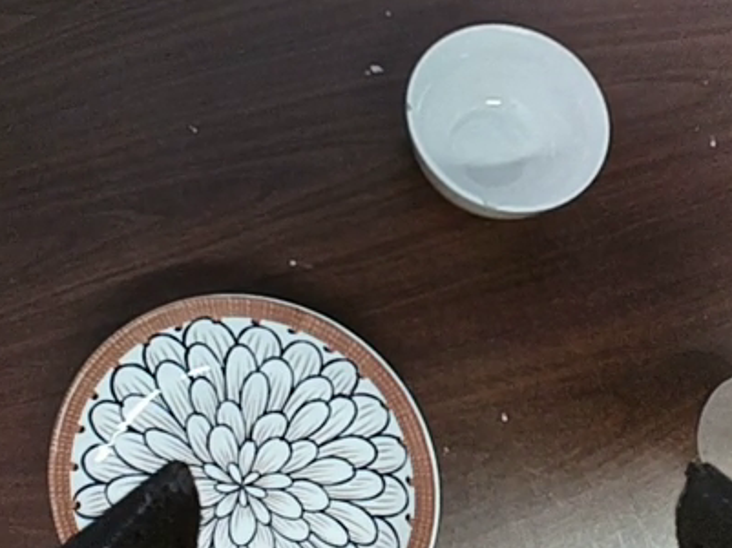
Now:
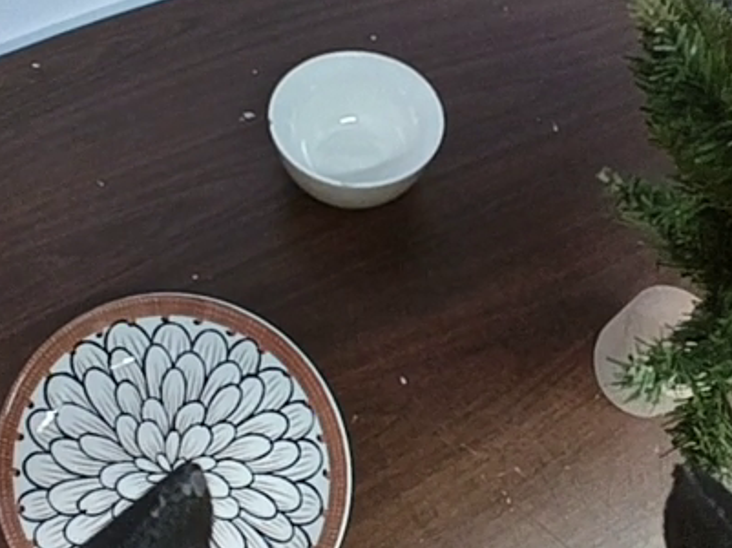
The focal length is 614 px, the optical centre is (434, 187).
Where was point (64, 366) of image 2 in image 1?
[136, 357]
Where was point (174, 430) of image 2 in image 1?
[250, 440]
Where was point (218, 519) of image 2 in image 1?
[285, 540]
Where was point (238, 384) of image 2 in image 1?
[327, 401]
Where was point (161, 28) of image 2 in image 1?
out of view
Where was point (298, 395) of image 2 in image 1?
[393, 430]
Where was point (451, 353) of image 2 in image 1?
[560, 394]
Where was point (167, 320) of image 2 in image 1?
[257, 323]
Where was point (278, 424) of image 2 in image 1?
[365, 452]
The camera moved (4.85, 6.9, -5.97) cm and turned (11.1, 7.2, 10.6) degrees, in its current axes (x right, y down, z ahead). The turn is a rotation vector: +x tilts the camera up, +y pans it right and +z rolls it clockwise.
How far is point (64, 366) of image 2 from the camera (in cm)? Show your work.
In image 1: (136, 357)
Lens distortion: too large to triangulate
Depth by eye ≈ 30.7 cm
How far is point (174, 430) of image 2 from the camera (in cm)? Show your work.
In image 1: (250, 440)
Lens distortion: too large to triangulate
Depth by eye ≈ 31.7 cm
